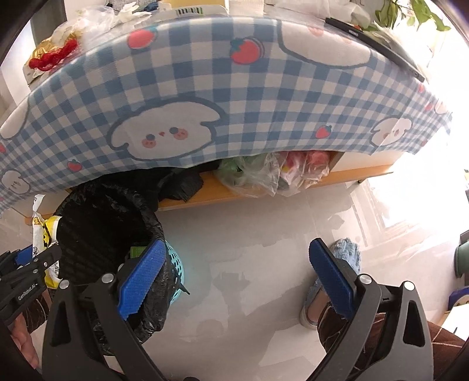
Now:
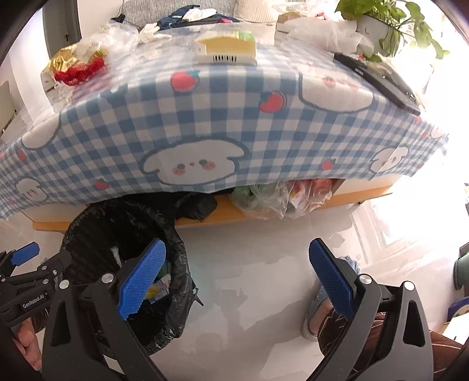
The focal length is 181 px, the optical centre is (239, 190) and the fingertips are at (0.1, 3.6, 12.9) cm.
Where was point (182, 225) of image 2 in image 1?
[166, 207]
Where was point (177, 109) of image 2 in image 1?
[136, 70]
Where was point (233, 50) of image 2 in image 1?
[199, 3]
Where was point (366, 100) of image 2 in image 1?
[362, 54]
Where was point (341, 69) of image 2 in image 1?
[333, 28]
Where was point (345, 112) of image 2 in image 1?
[338, 66]
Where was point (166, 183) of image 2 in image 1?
[138, 158]
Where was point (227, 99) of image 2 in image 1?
[191, 50]
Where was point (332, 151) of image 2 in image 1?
[326, 115]
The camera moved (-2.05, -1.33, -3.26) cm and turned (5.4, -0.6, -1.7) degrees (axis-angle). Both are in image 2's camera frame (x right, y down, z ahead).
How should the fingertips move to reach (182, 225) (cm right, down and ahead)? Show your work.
In image 1: (166, 207)
Lens distortion: too large to triangulate
Depth ~ 36.1 cm
Right of the camera ~ -11.9 cm
Down from the camera ~ 7.2 cm
Offset = (right, down, depth) - fingertips = (-11.9, 7.2, 36.1) - (0.1, 3.6, 12.9) = (-12.0, 3.6, 23.2) cm
Would the fingertips close on that exact spot? no
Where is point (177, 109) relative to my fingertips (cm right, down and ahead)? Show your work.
In image 1: (136, 70)
Lens distortion: too large to triangulate
Depth ~ 13.9 cm
Right of the camera ~ -5.3 cm
Down from the camera ~ -7.0 cm
Offset = (right, down, depth) - fingertips = (-5.3, -7.0, 13.9) - (0.1, 3.6, 12.9) = (-5.4, -10.6, 1.0) cm
Would the fingertips close on that exact spot? no
